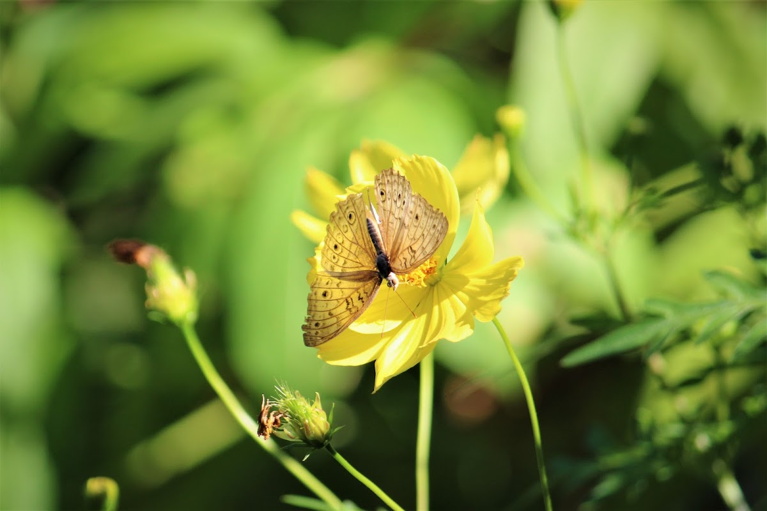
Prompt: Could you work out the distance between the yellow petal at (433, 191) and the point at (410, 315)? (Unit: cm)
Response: 3.4

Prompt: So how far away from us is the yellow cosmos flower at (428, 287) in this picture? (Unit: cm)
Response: 32.0

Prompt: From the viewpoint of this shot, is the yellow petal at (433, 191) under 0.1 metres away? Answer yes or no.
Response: no

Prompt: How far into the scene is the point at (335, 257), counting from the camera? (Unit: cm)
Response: 29.7

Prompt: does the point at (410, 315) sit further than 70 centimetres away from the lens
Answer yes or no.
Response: no

